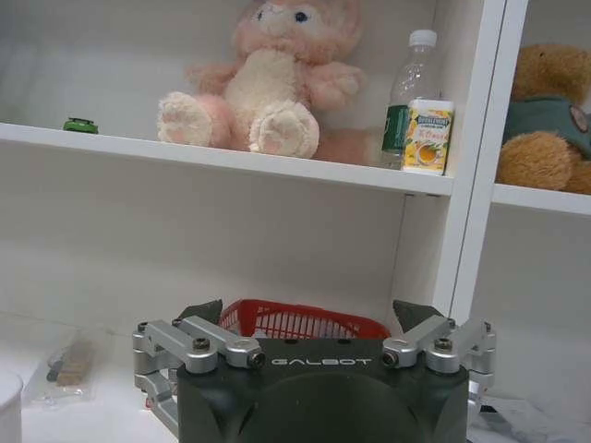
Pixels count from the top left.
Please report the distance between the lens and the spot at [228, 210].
62.6 centimeters.
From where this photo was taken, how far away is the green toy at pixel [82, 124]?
46.0 centimeters.
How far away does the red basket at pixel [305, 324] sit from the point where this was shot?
61.8 centimeters.
